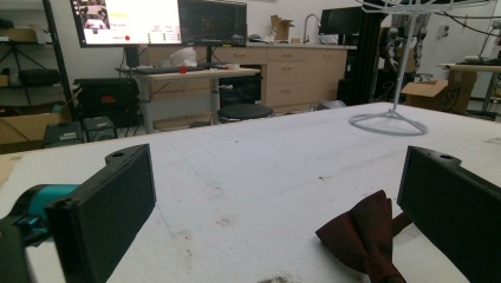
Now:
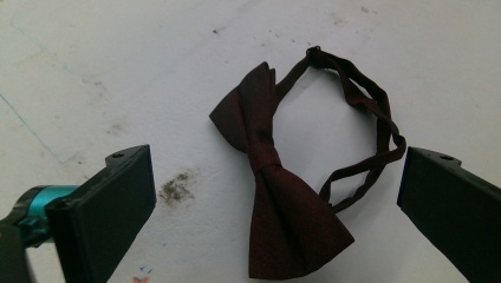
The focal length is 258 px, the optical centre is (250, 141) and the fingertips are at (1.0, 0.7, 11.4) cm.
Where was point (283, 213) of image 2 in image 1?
out of view
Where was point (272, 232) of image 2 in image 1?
out of view
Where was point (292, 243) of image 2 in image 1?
out of view
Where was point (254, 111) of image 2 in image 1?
[374, 225]
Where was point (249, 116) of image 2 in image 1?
[368, 228]
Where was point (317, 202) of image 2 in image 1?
out of view
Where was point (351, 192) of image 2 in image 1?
out of view
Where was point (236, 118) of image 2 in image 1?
[351, 232]
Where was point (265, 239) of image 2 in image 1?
out of view
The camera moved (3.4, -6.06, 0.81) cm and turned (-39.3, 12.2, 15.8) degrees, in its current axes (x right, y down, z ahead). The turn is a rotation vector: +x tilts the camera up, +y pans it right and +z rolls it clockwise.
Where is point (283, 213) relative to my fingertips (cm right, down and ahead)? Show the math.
Same point in image 1: out of view, so can't triangulate
Depth by eye ≈ 13.1 cm
Right of the camera = (x - centre x) × depth / focal length = (283 - 250) × 13.1 / 258 = 1.7 cm
Down from the camera = (y - centre y) × depth / focal length = (213 - 141) × 13.1 / 258 = 3.7 cm
From the fingertips = (right, down, depth) - fingertips = (1.7, 3.7, 13.1) - (1.0, 0.7, 11.4) = (0.7, 3.0, 1.7) cm
Is that point where the fingertips would close? no
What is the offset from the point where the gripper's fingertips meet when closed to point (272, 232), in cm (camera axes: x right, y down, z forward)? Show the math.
Same point in image 1: out of view, so can't triangulate
Depth by eye ≈ 13.2 cm
Right of the camera = (x - centre x) × depth / focal length = (272 - 250) × 13.2 / 258 = 1.1 cm
Down from the camera = (y - centre y) × depth / focal length = (232 - 141) × 13.2 / 258 = 4.7 cm
From the fingertips = (right, down, depth) - fingertips = (1.1, 4.7, 13.2) - (1.0, 0.7, 11.4) = (0.1, 4.0, 1.8) cm
Is that point where the fingertips would close? no
